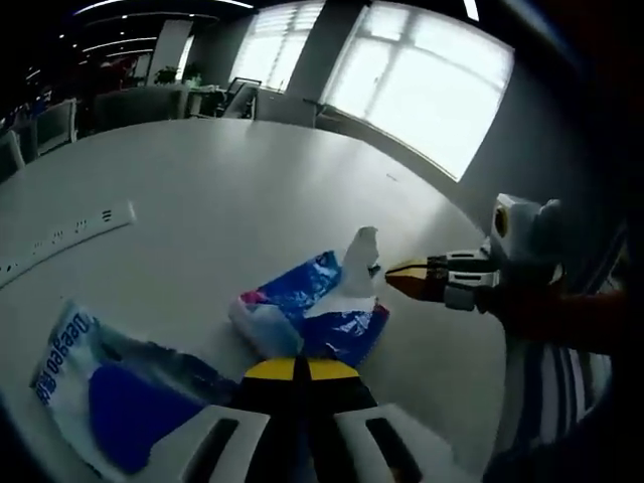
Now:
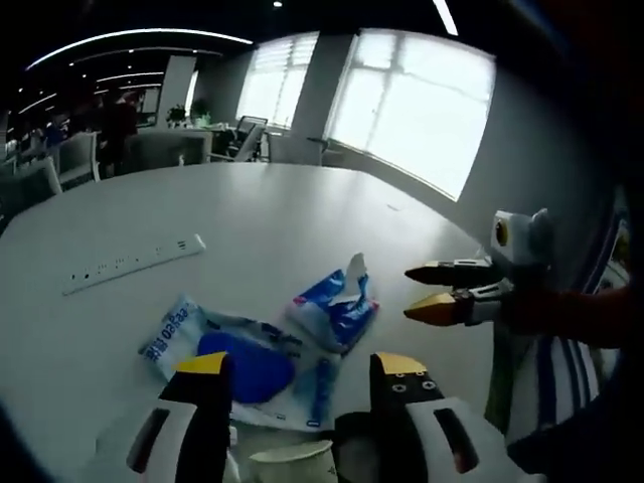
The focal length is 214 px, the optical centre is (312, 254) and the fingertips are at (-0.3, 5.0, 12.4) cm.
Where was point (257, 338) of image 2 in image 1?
[175, 381]
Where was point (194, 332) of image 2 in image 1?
[86, 365]
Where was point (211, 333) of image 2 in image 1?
[108, 368]
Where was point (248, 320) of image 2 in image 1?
[160, 348]
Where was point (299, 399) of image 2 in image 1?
out of view
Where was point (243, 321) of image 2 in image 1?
[153, 349]
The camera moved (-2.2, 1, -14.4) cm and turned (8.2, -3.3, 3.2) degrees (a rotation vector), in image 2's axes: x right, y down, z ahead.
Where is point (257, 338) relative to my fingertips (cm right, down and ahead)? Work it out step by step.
Same point in image 1: (175, 381)
Lens distortion: too large to triangulate
Depth by eye ≈ 23.5 cm
Right of the camera ≈ -6.6 cm
Down from the camera ≈ 10.0 cm
Offset = (right, down, depth) - fingertips = (-6.6, 10.0, 23.5) - (-0.3, 5.0, 12.4) = (-6.3, 5.0, 11.1) cm
Between the fingers? no
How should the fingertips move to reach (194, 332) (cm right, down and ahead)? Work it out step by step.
Same point in image 1: (86, 365)
Lens distortion: too large to triangulate
Depth by eye ≈ 21.3 cm
Right of the camera ≈ -13.9 cm
Down from the camera ≈ 9.2 cm
Offset = (right, down, depth) - fingertips = (-13.9, 9.2, 21.3) - (-0.3, 5.0, 12.4) = (-13.6, 4.2, 8.9) cm
Between the fingers? no
